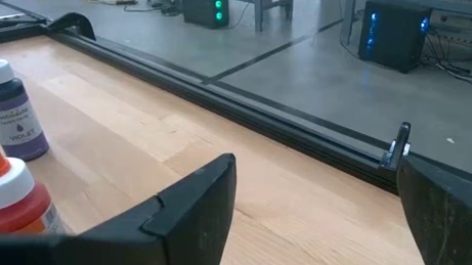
Input: Which of the purple bottle seen at (15, 125) or the small bottle seen at (8, 199) could a straight wire from the camera reach only using the longer length?
Output: the purple bottle
Input: If the camera had to face away from the small bottle seen at (8, 199), which way would it rotate, right or left?
Output: right
Input: Which vertical edge of the picture, right or left, is furthest from the small bottle seen at (8, 199)?
Output: right
